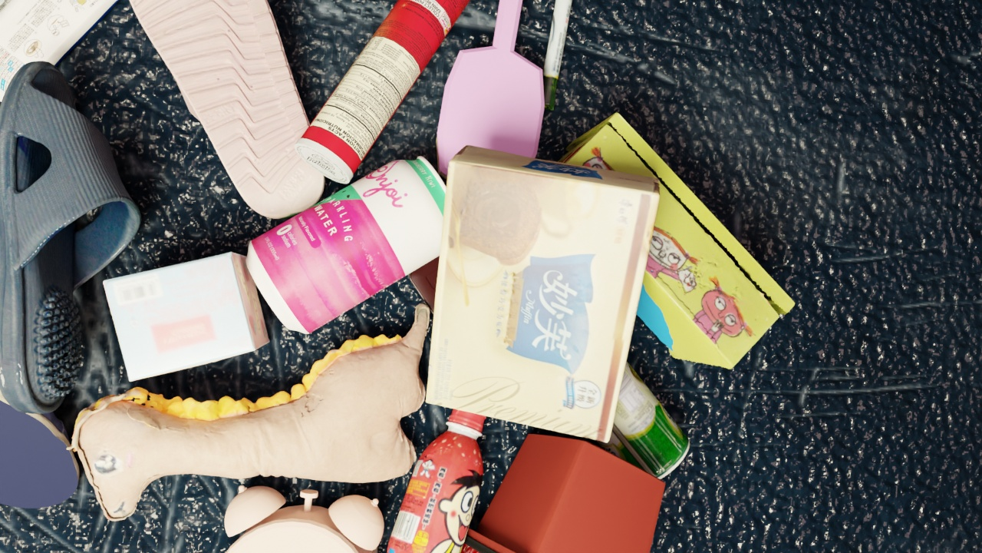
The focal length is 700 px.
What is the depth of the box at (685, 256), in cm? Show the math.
Edges: (568, 148), (751, 347)
Real size ≈ 23.6 cm
Size in pixels = √((751 - 568)² + (347 - 148)²) = 270 px
Distance from the camera = focal length × real size / size in pixels = 700 × 23.6 / 270 = 61.2 cm
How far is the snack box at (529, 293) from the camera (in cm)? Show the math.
Edges: (557, 162), (507, 421)
Real size ≈ 20.6 cm
Size in pixels = √((557 - 507)² + (421 - 162)²) = 264 px
Distance from the camera = focal length × real size / size in pixels = 700 × 20.6 / 264 = 54.6 cm
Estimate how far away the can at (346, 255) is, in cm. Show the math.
Edges: (261, 295), (445, 188)
Real size ≈ 17.7 cm
Size in pixels = √((445 - 261)² + (295 - 188)²) = 213 px
Distance from the camera = focal length × real size / size in pixels = 700 × 17.7 / 213 = 58.2 cm
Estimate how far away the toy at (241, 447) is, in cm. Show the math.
Edges: (90, 484), (424, 385)
Real size ≈ 27.9 cm
Size in pixels = √((424 - 90)² + (484 - 385)²) = 348 px
Distance from the camera = focal length × real size / size in pixels = 700 × 27.9 / 348 = 56.1 cm
